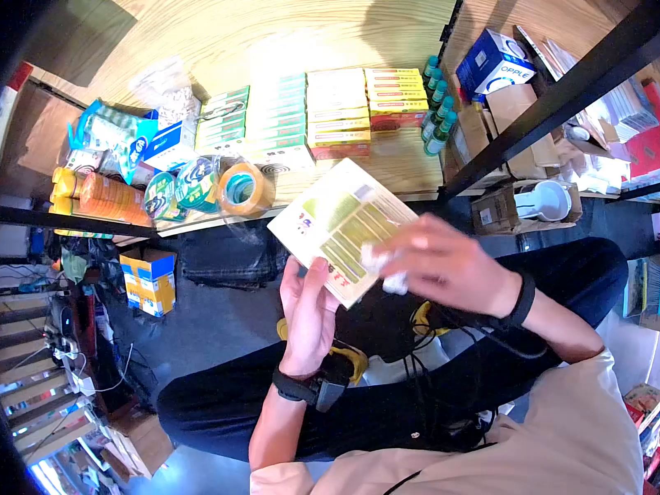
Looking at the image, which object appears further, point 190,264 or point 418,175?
point 190,264

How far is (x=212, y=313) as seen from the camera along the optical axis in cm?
77.7

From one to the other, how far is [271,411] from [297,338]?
127mm

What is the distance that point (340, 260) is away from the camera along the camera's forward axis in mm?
284

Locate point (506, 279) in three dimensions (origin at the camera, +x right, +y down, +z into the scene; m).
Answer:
(0.194, 0.034, 0.230)

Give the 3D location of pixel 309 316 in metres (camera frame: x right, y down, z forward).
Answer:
(-0.024, 0.077, 0.278)

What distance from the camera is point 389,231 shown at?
0.295 metres

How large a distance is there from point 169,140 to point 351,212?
0.501m

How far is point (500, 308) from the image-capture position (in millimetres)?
226

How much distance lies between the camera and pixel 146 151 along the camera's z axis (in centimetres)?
48.7

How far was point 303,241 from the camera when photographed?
0.296m

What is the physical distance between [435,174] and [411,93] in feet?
0.724

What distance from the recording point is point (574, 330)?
20.1 centimetres

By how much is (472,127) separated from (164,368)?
4.385 feet

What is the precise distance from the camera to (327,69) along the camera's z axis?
0.502 m

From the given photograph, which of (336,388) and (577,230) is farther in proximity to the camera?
(577,230)

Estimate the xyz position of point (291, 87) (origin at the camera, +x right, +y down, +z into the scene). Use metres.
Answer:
(-0.099, -0.378, 0.510)

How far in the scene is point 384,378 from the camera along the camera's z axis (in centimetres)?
59.4

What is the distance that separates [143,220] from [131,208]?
0.206 ft

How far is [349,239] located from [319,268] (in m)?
0.049
